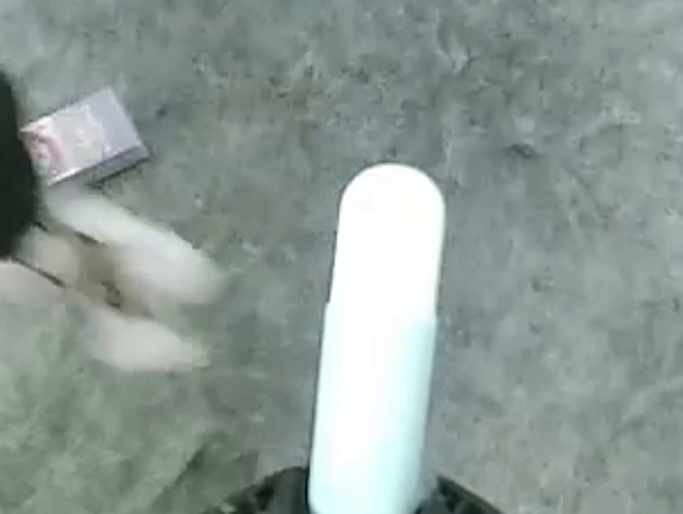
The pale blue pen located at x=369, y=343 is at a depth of 12.4cm.
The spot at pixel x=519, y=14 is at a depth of 29.7cm.
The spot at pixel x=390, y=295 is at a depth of 12.3cm.
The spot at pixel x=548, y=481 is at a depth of 26.9cm.
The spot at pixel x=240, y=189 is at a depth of 28.4cm.
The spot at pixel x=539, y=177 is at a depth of 28.6cm.
